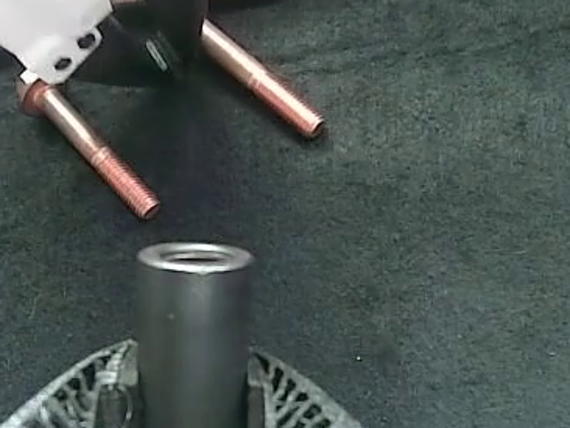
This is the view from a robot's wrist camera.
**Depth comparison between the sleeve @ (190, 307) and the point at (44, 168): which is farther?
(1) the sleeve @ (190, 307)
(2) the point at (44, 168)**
2

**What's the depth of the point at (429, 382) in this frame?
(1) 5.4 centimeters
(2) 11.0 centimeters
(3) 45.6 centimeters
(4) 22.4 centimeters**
4

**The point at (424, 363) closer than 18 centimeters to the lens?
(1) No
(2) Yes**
1

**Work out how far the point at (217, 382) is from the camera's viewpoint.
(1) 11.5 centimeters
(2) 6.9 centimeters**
1

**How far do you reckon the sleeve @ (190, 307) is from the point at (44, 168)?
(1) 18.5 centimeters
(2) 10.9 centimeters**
1

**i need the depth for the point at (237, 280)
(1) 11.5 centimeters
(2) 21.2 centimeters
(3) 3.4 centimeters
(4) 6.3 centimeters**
1

